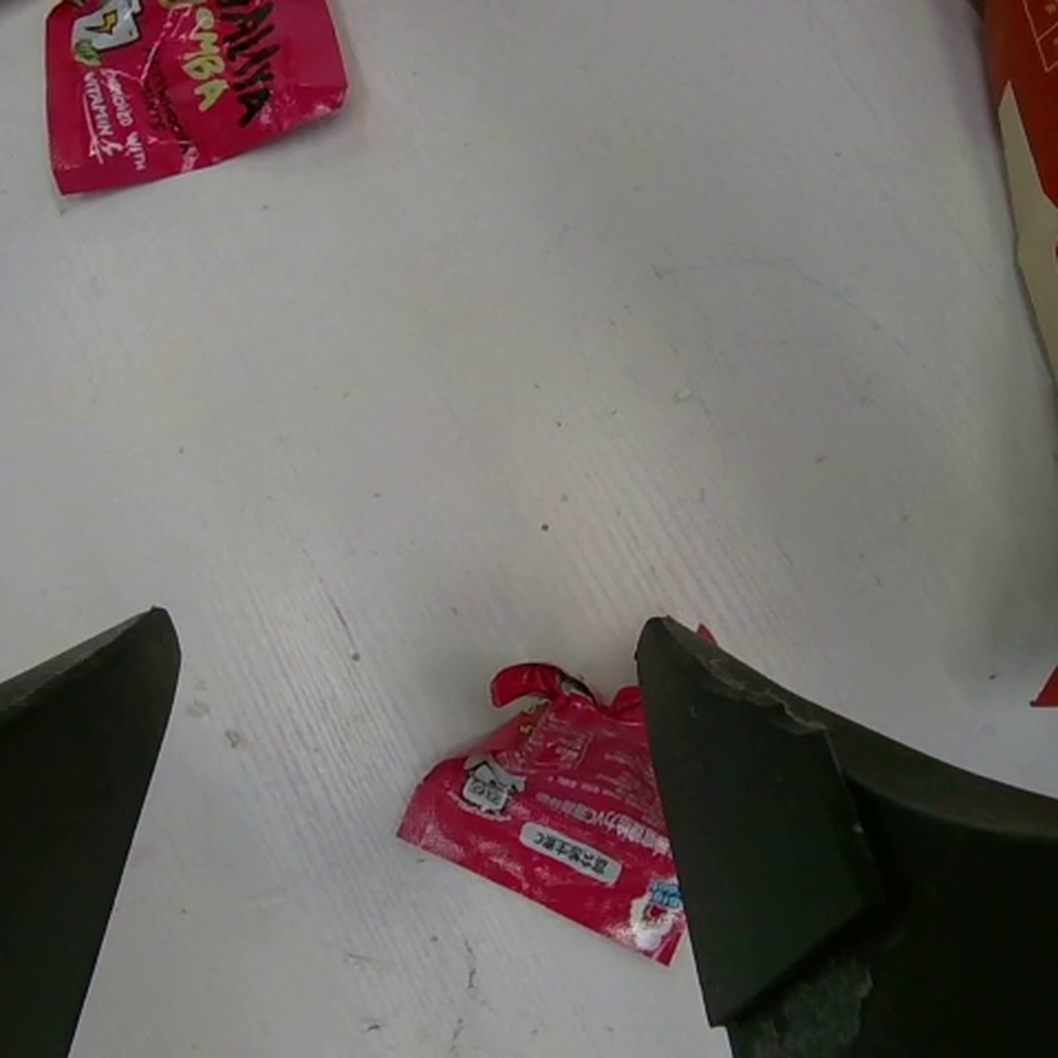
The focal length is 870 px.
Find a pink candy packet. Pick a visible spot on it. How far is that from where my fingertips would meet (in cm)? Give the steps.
Where the fingertips would meet: at (404, 638), depth ≈ 14.9 cm
Pink candy packet: at (164, 87), depth ≈ 28.7 cm
Ahead = object depth - fingertip depth = 28.7 - 14.9 = 13.8 cm
Right of the fingertips ≈ -8.7 cm
Down from the fingertips ≈ -16.9 cm
Total distance = √(ahead² + right² + down²) = √(13.8² + (-8.7)² + (-16.9)²) = 23.5 cm
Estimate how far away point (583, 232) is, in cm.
27.8
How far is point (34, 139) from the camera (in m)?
0.30
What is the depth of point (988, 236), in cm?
26.5
